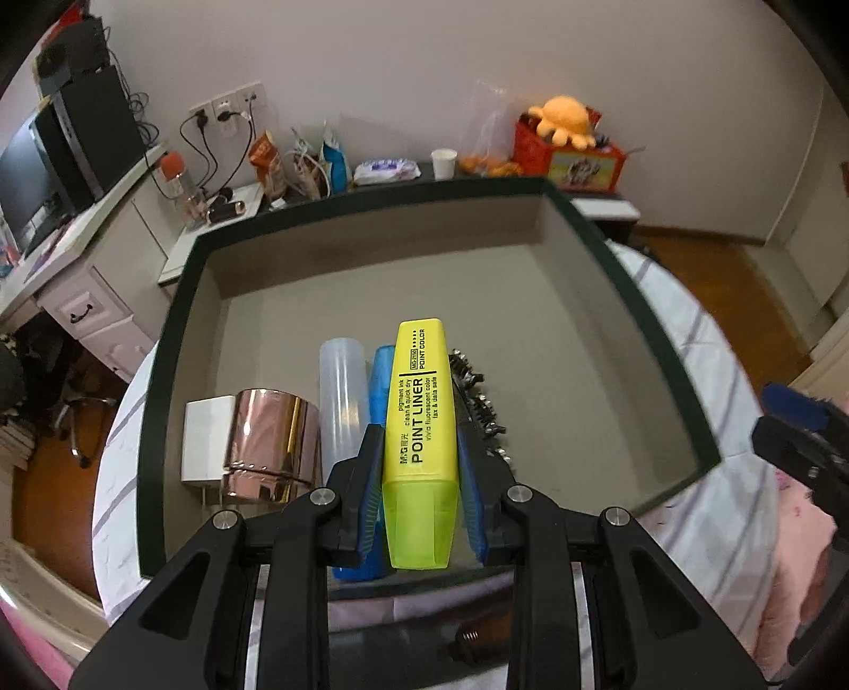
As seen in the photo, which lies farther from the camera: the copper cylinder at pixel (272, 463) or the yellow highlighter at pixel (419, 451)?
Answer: The copper cylinder.
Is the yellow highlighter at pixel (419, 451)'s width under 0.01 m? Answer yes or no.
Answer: No.
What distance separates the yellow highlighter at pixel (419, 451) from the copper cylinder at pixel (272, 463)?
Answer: Approx. 6.9 cm.
